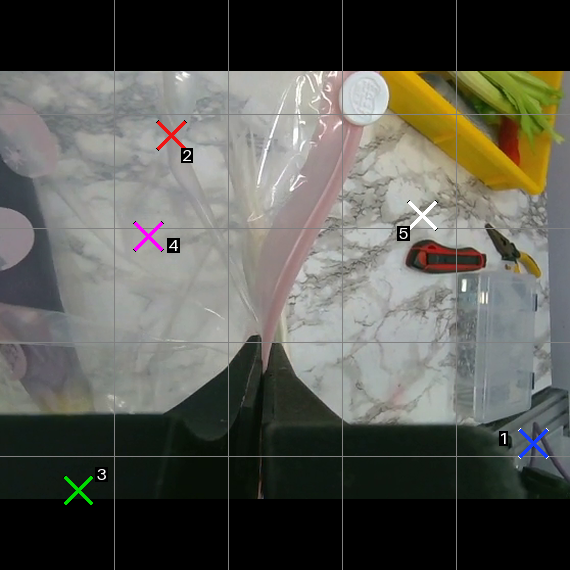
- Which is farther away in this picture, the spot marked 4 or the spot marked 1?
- the spot marked 1
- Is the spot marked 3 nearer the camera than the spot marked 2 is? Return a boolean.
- true
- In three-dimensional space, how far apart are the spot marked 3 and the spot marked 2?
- 33.4 centimetres
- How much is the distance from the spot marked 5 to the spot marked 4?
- 34.3 centimetres
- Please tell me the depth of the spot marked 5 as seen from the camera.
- 50.7 centimetres
